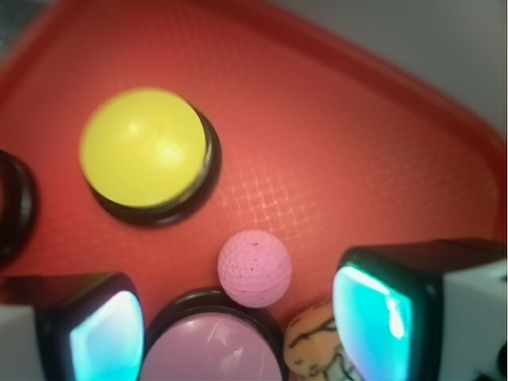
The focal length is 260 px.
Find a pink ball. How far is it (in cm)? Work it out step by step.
Pixel: (255, 259)
Endpoints: (254, 230), (254, 306)
Span in the image = 306 − 230 = 76 px
Actual span ≈ 3.9 cm
Distance = focal length × actual span ÷ span in the image = 260 × 3.9 ÷ 76 = 13.3 cm
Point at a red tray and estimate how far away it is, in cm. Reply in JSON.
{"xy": [346, 154], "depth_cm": 18.4}
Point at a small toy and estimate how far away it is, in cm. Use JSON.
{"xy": [314, 355], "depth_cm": 12.6}
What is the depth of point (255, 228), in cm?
16.7
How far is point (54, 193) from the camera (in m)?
0.166
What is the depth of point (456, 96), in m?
0.190
